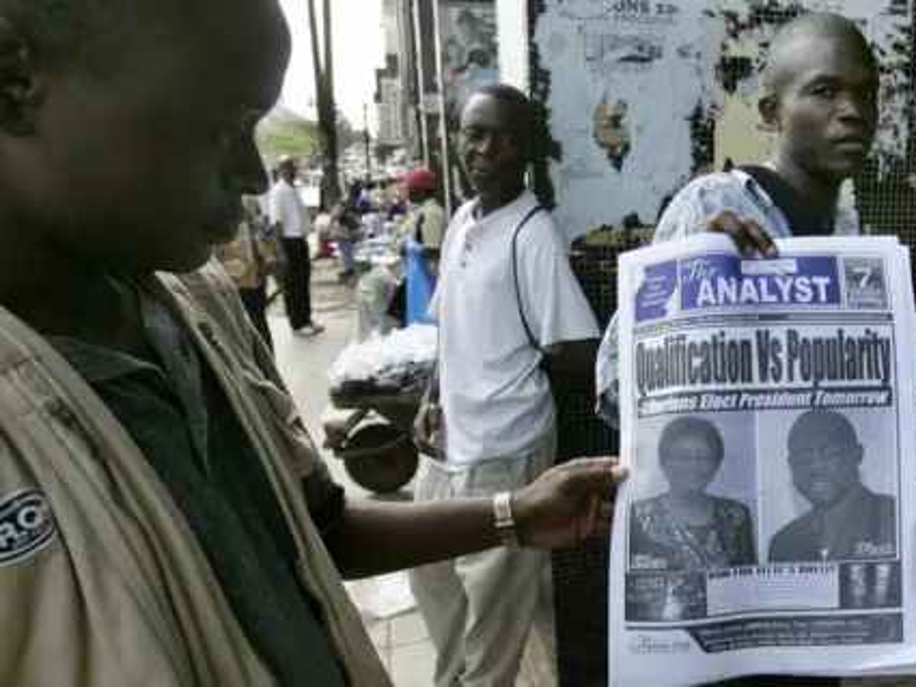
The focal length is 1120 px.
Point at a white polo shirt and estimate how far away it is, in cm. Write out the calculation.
Location: (496, 330)
Edges: (488, 459), (518, 199)
Size in pixels = sqrt((518 - 488)**2 + (459 - 199)**2) = 262 px
Physical size ~ 67.6 cm
Distance from the camera = focal length * physical size / size in pixels = 1120 * 67.6 / 262 = 289.0 cm
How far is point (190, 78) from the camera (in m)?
1.13
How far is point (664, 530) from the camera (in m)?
1.63
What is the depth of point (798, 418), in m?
1.62
